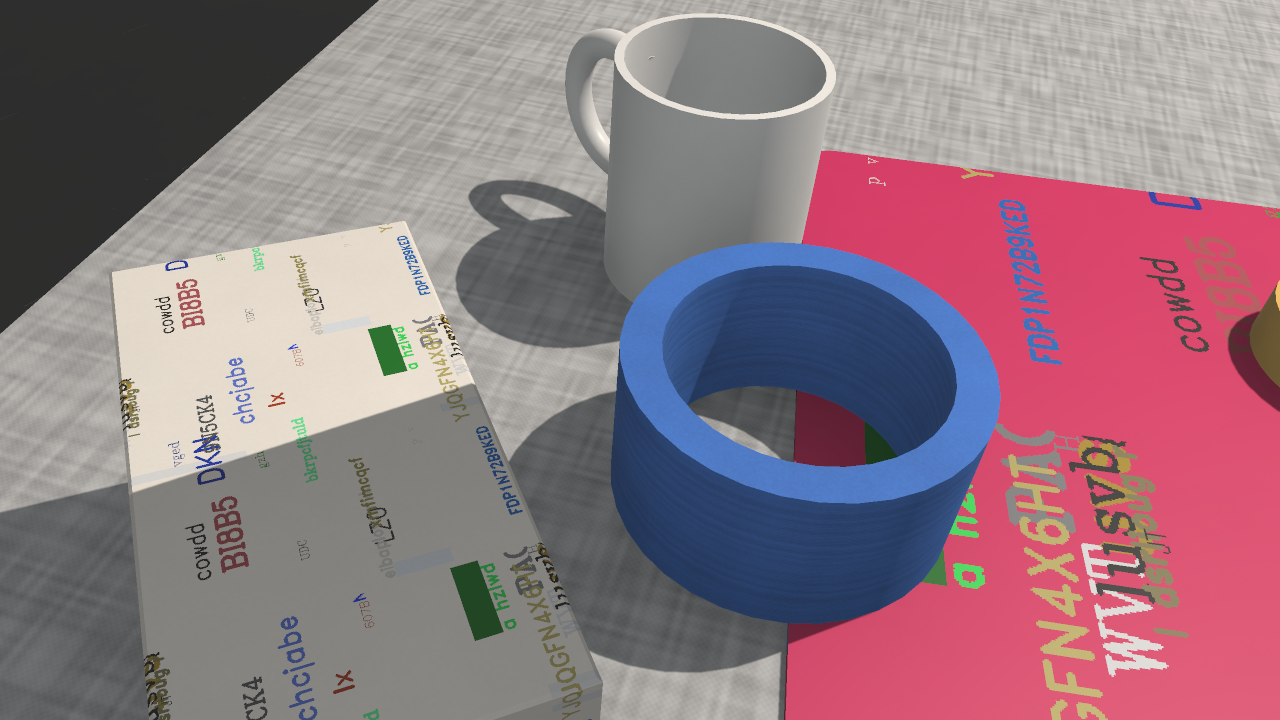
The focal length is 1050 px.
**Question:** Need to know how much deeper the mug @ (697,155) is than point (198,413).
A) 14.2 cm B) 10.0 cm C) 20.2 cm D) 7.1 cm
**Answer:** B

**Question:** Could you work out the distance between point (198,413) and the mug @ (697,155)?
A) 16.3 cm B) 26.4 cm
**Answer:** A

**Question:** At what distance from the camera does point (810,182) appear?
A) 8.0 cm B) 13.0 cm C) 21.0 cm D) 33.9 cm
**Answer:** D

**Question:** If I'm looking through this camera, how far away is point (782,615)?
A) 49.9 cm B) 26.6 cm
**Answer:** B

**Question:** Give an estimate of the distance between point (720,641) and point (365,166).
A) 12.1 cm B) 24.3 cm C) 3.0 cm D) 6.1 cm
**Answer:** B

**Question:** Distance, point (336,703) to point (127,563)?
A) 4.1 cm B) 13.2 cm C) 7.4 cm D) 23.7 cm
**Answer:** B

**Question:** Depth estimate for point (365,166), please.
A) 41.2 cm B) 21.9 cm
**Answer:** A

